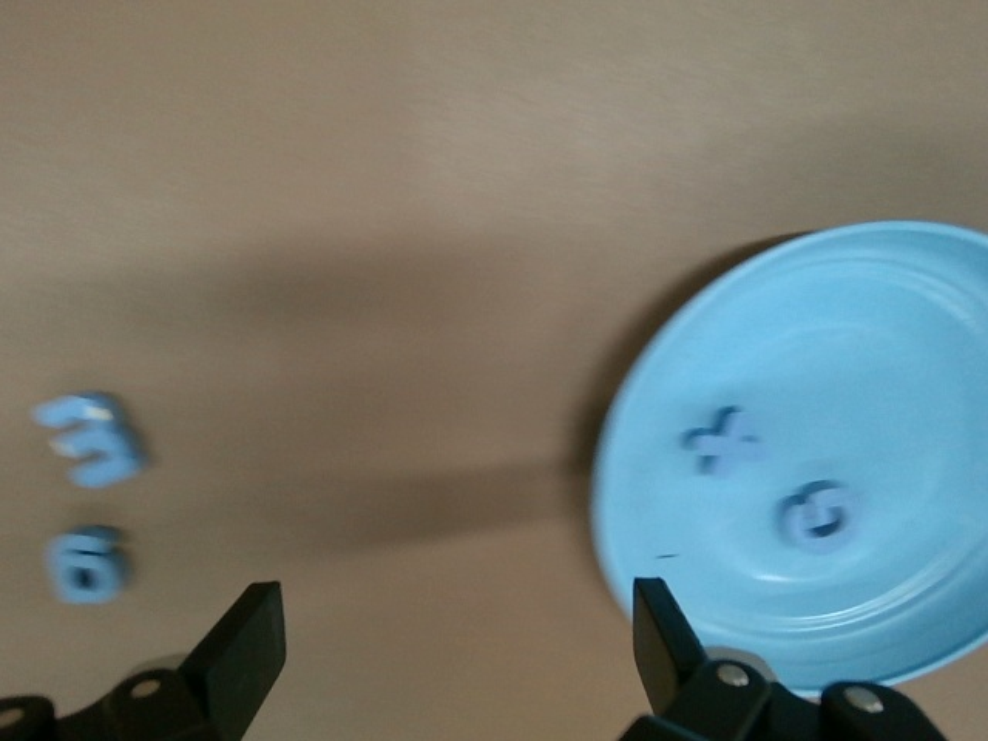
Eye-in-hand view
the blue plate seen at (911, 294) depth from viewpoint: 226 mm.
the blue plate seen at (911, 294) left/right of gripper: Right.
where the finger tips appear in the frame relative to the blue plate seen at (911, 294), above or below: Below.
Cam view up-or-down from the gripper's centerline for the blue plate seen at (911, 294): Up.
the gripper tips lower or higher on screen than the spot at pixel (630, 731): Higher.
